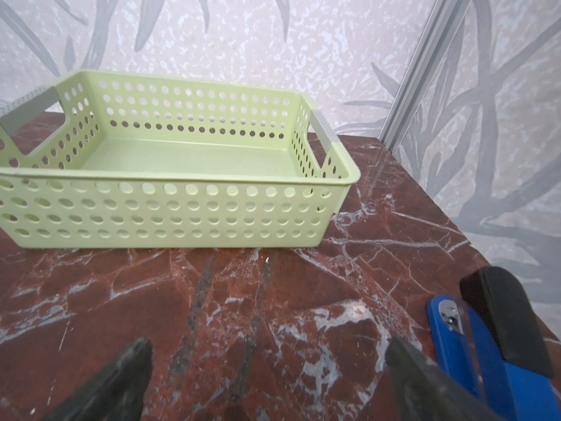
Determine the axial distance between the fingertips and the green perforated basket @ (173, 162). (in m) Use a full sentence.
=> Ignoring sideways offset, the green perforated basket @ (173, 162) is ahead of the fingertips along the gripper's pointing direction by 0.247 meters.
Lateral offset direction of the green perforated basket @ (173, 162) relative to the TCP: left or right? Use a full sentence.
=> For alignment with the green perforated basket @ (173, 162), the direction of travel is left.
